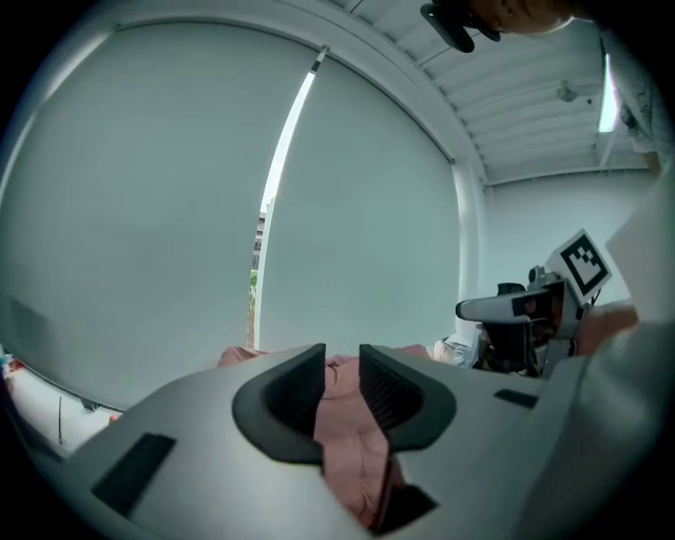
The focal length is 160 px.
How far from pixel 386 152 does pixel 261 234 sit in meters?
0.89

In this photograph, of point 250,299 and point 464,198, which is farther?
point 464,198

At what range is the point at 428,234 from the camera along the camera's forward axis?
1.07m

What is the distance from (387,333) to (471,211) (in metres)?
1.58

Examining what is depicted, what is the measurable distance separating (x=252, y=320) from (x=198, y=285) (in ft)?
0.68

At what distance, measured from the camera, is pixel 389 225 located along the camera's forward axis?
83.2cm

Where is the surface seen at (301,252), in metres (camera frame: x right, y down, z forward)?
(-0.141, -0.060, 0.577)

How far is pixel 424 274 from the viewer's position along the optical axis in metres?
1.03

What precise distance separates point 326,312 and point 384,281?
0.36 m

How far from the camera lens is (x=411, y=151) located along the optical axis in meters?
1.00

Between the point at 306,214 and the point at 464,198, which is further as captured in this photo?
the point at 464,198

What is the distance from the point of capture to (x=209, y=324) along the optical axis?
15.98 inches

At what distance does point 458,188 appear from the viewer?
144.9 centimetres

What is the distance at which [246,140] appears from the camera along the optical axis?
1.456 feet

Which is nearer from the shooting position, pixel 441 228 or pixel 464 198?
pixel 441 228

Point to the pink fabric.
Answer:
(353,452)

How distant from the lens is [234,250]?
0.45m

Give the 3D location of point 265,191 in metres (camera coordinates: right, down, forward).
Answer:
(-0.260, -0.273, 0.500)
